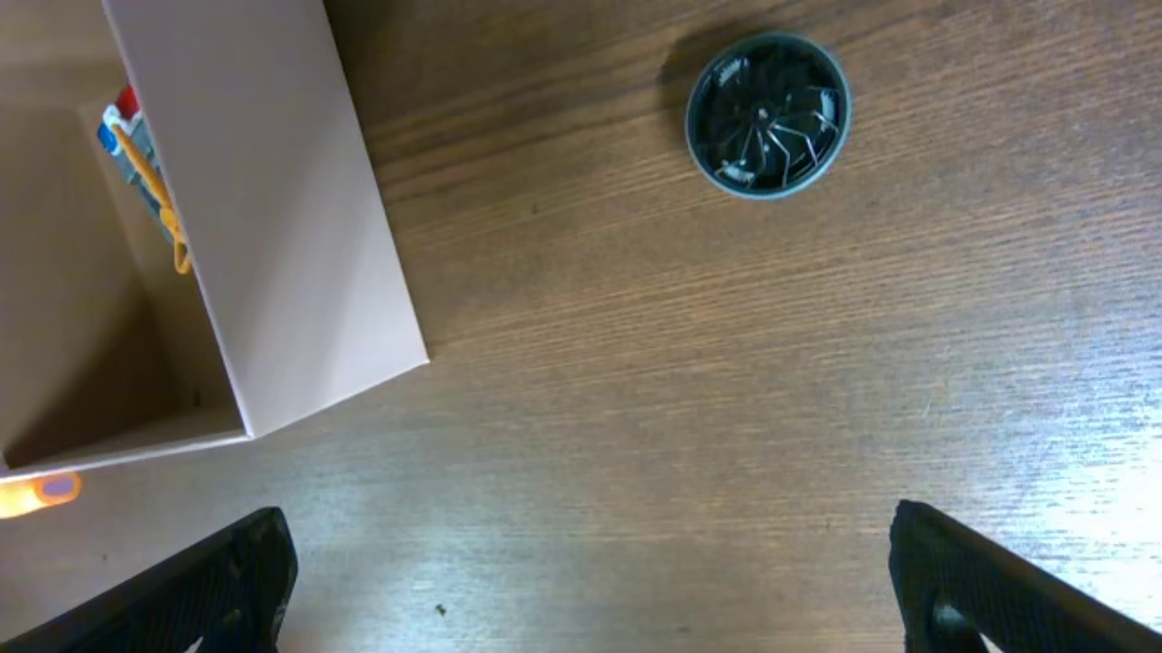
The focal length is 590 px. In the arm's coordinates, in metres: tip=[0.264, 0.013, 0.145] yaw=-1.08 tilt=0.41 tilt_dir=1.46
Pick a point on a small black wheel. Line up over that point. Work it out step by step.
Small black wheel: at (768, 109)
Spot straight below the gripper: (707, 337)
Offset right in the image: about 0.020 m
Offset up in the image: about 0.084 m
Image right, in the arm's axes = (cos(yaw), sin(yaw)) = (cos(-1.08), sin(-1.08)) = (0.471, -0.882)
Image up, in the arm's axes = (-sin(yaw), cos(yaw)) = (0.882, 0.471)
Move = offset right * image right + offset up * image up = 0.020 * (0.471, -0.882) + 0.084 * (0.882, 0.471) = (0.084, 0.022) m
Goal = tip + move = (0.264, 0.013) + (0.084, 0.022) = (0.348, 0.035) m
Distance to move = sqrt(0.084^2 + 0.022^2) = 0.087 m
Already lined up (within 0.02 m)? 0.087 >= 0.02, so no
